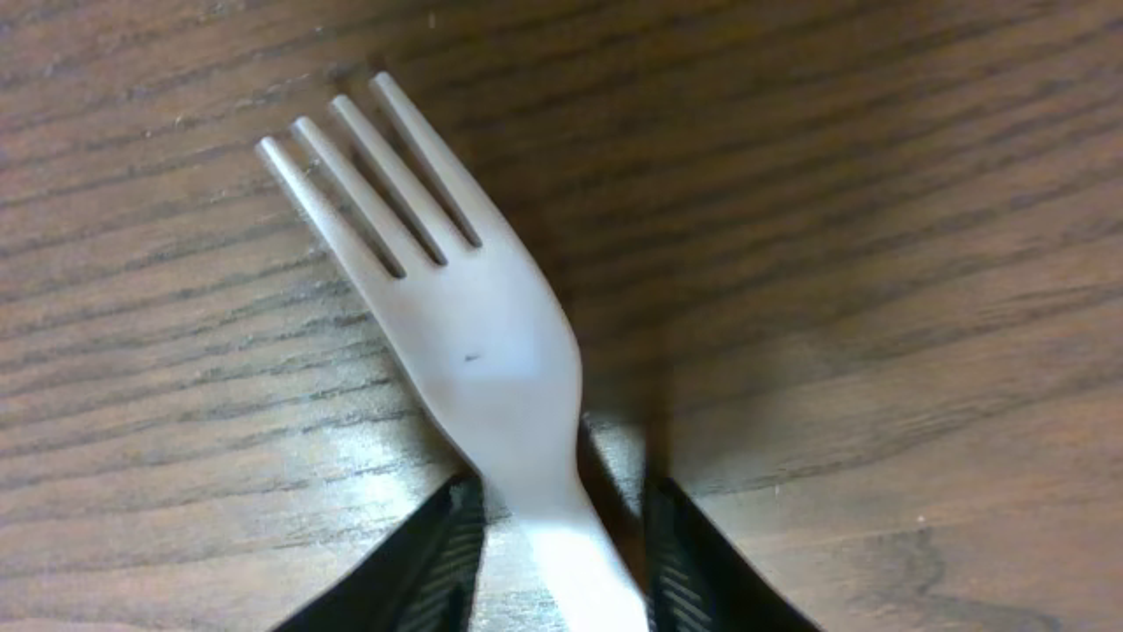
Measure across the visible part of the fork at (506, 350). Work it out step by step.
Real span ~ 2.6 cm
Endpoints: (423, 405), (563, 314)
Apparent span = sqrt((563 - 423)**2 + (405 - 314)**2) = 167 px
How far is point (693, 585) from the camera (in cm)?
6.3
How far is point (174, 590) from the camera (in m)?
0.10
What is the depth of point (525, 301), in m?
0.08
